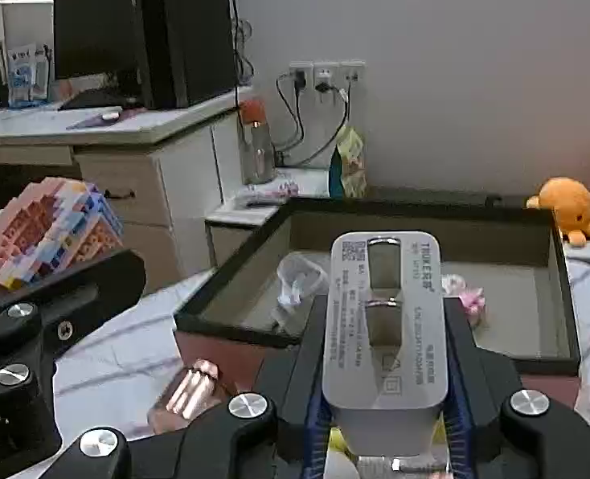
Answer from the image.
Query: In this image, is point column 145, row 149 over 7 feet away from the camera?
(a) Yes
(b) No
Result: b
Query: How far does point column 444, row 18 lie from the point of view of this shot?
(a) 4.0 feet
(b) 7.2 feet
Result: a
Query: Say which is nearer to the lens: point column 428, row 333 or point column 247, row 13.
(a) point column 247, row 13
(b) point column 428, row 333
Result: b
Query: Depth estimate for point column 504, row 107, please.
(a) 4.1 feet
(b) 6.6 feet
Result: a
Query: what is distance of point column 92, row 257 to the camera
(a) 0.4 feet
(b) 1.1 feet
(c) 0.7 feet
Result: a
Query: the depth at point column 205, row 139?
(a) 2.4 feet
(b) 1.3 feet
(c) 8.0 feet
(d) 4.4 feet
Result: d
